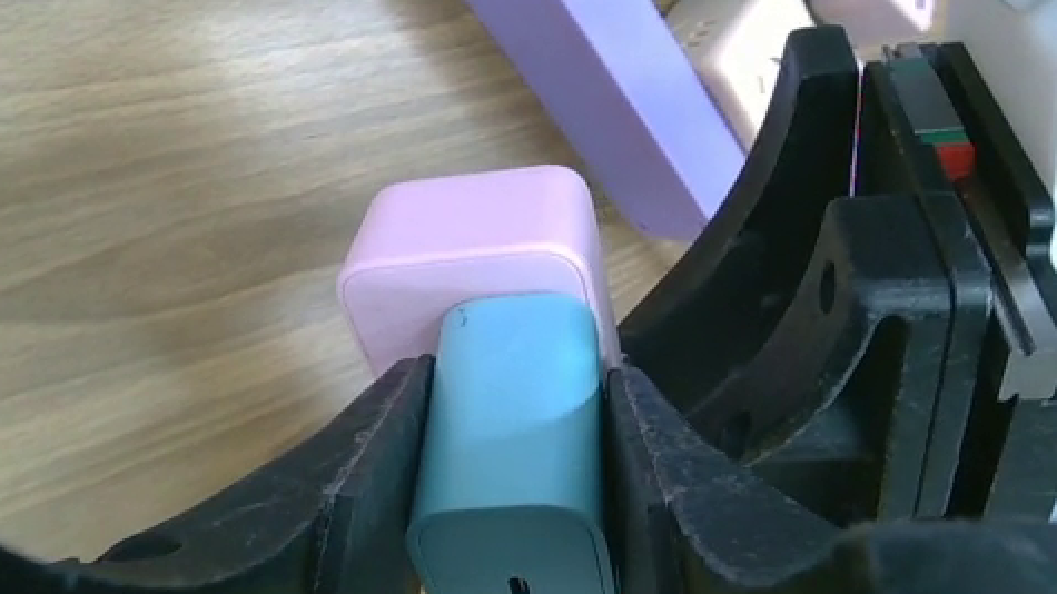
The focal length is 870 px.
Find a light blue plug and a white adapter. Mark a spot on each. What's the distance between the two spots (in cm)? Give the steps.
Light blue plug: pixel (508, 548), depth ~ 11.6 cm
White adapter: pixel (730, 27), depth ~ 31.3 cm
Offset in the image plane ~ 14.5 cm
Depth offset = 31.3 - 11.6 = 19.7 cm
Straight-line distance = sqrt(offset in the image plane**2 + depth offset**2) = sqrt(14.5**2 + 19.7**2) = 24.5 cm
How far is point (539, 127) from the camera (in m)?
0.333
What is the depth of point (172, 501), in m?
0.262
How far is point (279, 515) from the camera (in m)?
0.083
